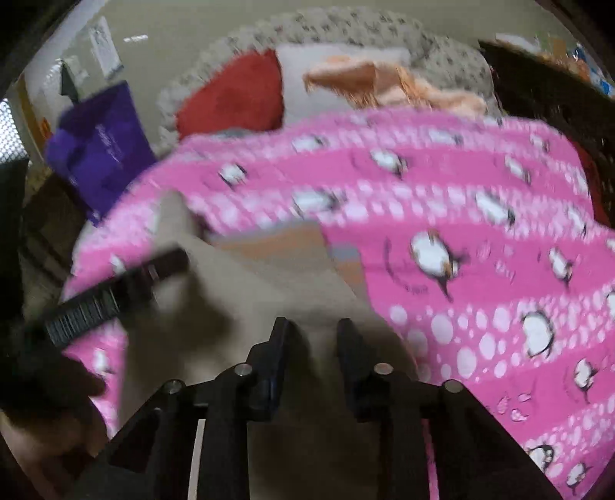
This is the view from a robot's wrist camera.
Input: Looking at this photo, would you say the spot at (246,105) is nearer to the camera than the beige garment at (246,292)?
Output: No.
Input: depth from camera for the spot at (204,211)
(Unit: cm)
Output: 22.8 centimetres.
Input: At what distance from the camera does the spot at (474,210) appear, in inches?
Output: 7.2 inches.
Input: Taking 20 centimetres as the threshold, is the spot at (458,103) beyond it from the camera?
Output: Yes.
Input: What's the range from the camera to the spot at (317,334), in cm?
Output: 11.9 centimetres.
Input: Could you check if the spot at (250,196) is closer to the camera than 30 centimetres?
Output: Yes.
